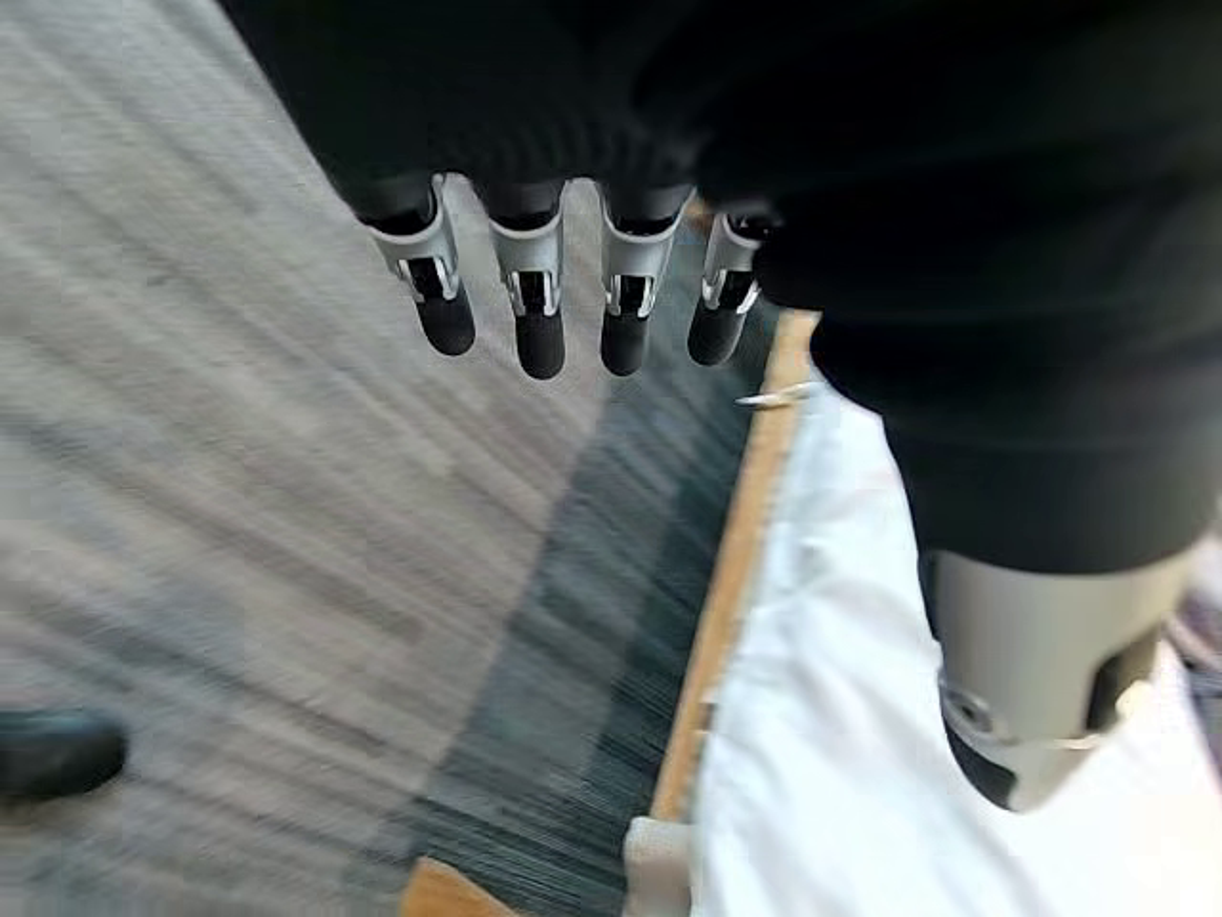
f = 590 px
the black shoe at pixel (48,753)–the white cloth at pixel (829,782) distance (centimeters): 56.5
